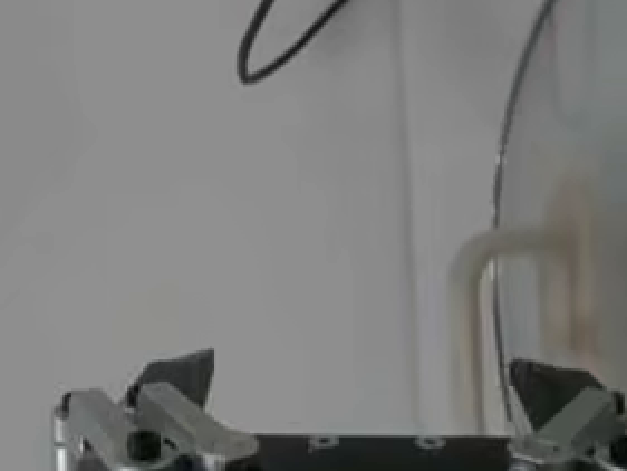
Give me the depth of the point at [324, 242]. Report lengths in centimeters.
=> The point at [324, 242] lies at roughly 57.5 centimeters from the camera.
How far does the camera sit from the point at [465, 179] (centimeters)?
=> The point at [465, 179] lies at roughly 42.6 centimeters from the camera.
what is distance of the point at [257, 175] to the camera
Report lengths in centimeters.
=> The point at [257, 175] has a depth from the camera of 56.5 centimeters.
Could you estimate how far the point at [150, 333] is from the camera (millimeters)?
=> From where the picture was taken, the point at [150, 333] is about 578 millimeters away.
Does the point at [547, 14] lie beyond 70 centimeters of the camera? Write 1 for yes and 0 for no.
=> 0
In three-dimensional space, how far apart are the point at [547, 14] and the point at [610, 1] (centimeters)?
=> The vector from the point at [547, 14] to the point at [610, 1] has a length of 4.7 centimeters.
